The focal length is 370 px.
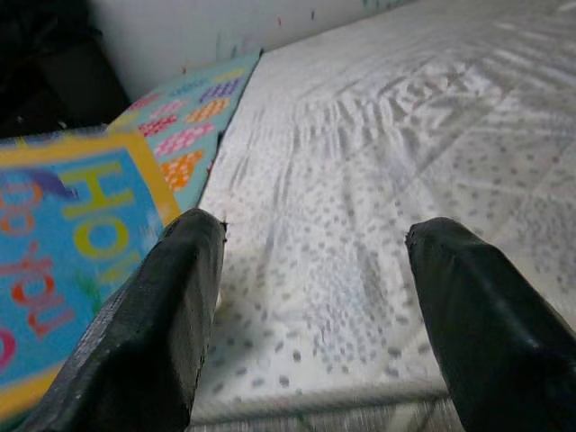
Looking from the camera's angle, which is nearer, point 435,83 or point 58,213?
point 58,213

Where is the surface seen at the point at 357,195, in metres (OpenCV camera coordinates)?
(0.071, -0.018, 0.372)

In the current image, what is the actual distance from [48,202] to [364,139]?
357 millimetres

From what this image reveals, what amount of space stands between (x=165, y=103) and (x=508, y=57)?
88.9 cm

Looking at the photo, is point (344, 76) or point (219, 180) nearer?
point (219, 180)

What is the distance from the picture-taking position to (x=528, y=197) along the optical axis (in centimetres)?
29.2

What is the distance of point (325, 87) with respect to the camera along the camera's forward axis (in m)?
0.729

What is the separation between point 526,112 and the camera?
398 mm

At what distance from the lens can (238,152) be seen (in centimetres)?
59.0

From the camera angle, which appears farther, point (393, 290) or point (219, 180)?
point (219, 180)

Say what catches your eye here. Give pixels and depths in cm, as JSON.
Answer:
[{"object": "book cover", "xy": [55, 271], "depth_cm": 21.8}]

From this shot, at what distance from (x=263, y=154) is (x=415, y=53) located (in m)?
0.402

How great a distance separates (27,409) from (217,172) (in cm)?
40.3

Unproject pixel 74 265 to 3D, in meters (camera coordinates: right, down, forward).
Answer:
(-0.130, 0.031, 0.223)

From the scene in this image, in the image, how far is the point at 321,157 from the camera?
47.3 centimetres

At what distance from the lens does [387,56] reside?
76.7 cm

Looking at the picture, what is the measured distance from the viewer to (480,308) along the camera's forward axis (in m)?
0.067

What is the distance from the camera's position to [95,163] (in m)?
0.264
